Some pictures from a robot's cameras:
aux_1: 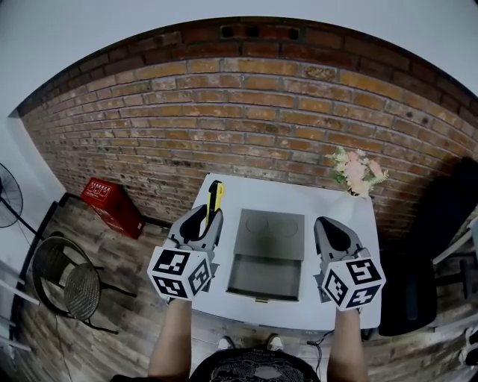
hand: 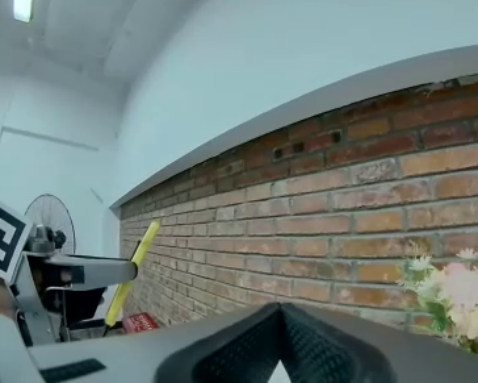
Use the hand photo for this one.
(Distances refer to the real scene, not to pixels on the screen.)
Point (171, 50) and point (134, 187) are 101 cm apart.
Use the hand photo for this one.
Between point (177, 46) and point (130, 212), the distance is 143 cm.
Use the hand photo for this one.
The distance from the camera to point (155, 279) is 119 cm.
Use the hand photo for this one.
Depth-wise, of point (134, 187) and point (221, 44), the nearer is point (221, 44).
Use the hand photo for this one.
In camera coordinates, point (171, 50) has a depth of 132 cm.
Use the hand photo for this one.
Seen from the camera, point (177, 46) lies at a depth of 121 cm.
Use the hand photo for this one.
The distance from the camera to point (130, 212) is 182 cm.
